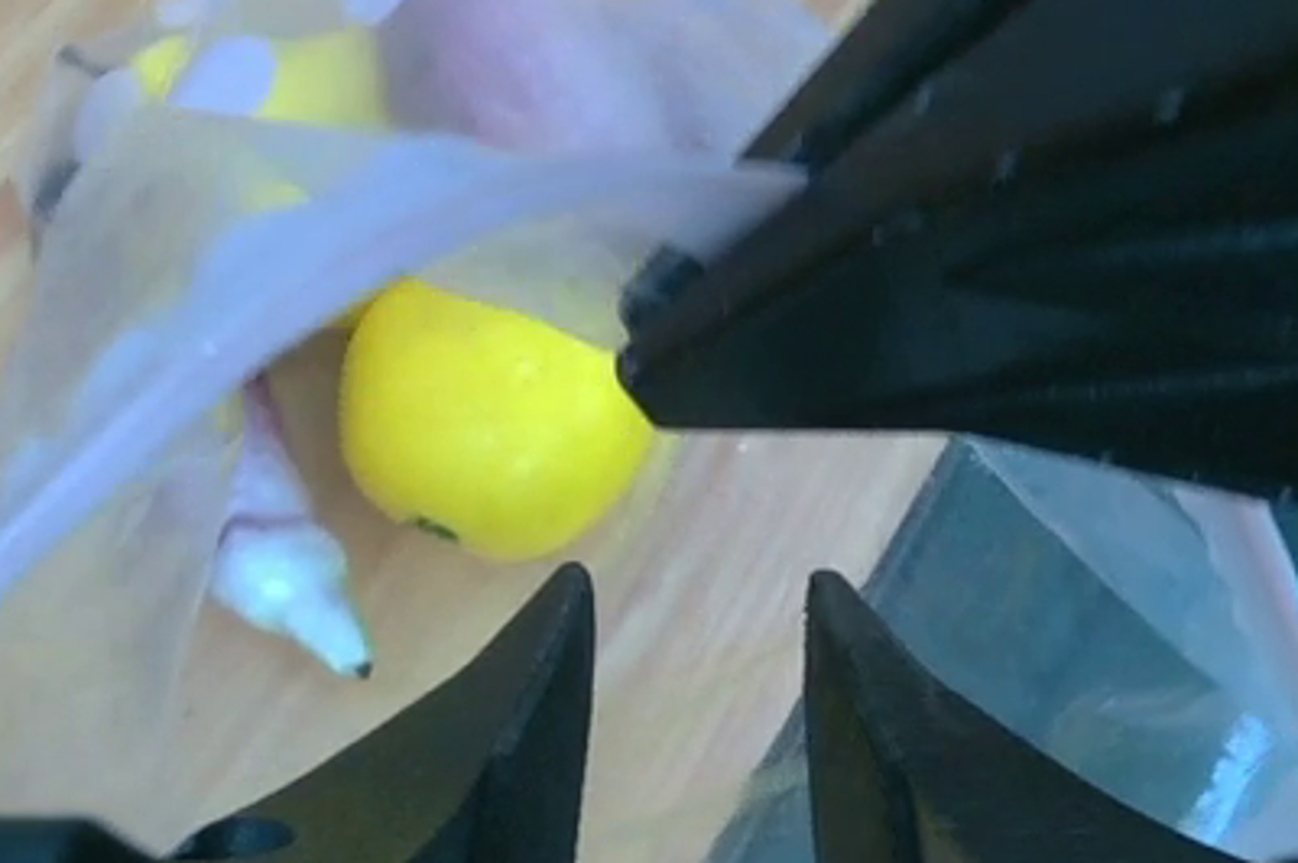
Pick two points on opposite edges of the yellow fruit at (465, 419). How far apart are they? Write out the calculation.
Actual size ≈ 7.7 cm
Endpoints: (342, 366), (629, 489)
Apparent size = √((629 − 342)² + (489 − 366)²) = 312 px
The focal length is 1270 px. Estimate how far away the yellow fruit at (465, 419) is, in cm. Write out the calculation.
Depth = focal length × actual size ÷ apparent size = 1270 × 7.7 ÷ 312 = 31.3 cm
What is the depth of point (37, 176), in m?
0.350
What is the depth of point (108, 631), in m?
0.338
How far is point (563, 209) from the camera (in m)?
0.091
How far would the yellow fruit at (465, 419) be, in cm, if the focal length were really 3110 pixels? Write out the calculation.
Depth = focal length × actual size ÷ apparent size = 3110 × 7.7 ÷ 312 = 76.8 cm
